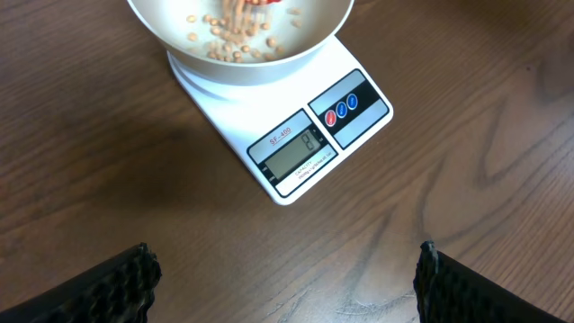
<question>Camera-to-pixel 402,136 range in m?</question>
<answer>0.307</answer>
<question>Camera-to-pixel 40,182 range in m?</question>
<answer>0.259</answer>
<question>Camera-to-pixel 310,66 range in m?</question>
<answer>0.289</answer>
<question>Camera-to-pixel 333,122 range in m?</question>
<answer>0.280</answer>
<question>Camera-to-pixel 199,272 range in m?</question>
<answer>0.255</answer>
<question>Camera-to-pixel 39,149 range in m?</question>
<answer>0.265</answer>
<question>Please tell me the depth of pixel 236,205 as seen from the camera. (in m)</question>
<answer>0.272</answer>
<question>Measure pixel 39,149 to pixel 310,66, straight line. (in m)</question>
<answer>0.264</answer>
